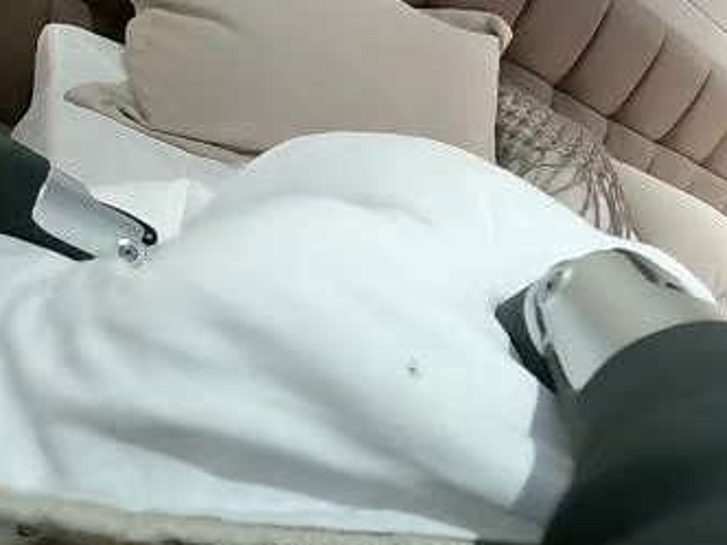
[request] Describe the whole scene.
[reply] A rumpled white cover is spread over a bed, with beige and white pillows behind it and a padded brownish headboard at the top right. Dark robot arms with pale grippers reach in from the left and right sides, touching or close to the cover.
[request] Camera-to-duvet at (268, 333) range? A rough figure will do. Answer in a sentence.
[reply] The estimated depth of the duvet at (268, 333) from the camera is 103 millimeters.
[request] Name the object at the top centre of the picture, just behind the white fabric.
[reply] A beige pillow
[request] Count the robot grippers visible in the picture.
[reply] There are two robot grippers in view.
